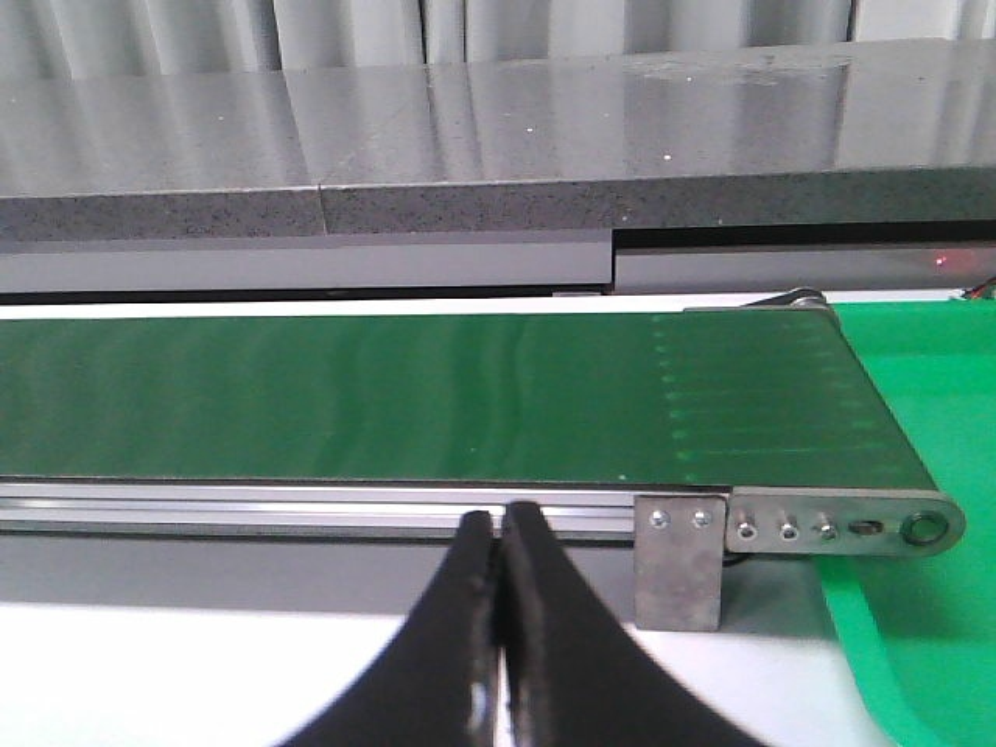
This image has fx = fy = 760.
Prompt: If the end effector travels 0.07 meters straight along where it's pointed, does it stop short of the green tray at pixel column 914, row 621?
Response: Yes.

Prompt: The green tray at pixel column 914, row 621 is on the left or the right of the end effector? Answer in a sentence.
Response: Measured against the claw, the green tray at pixel column 914, row 621 lies right.

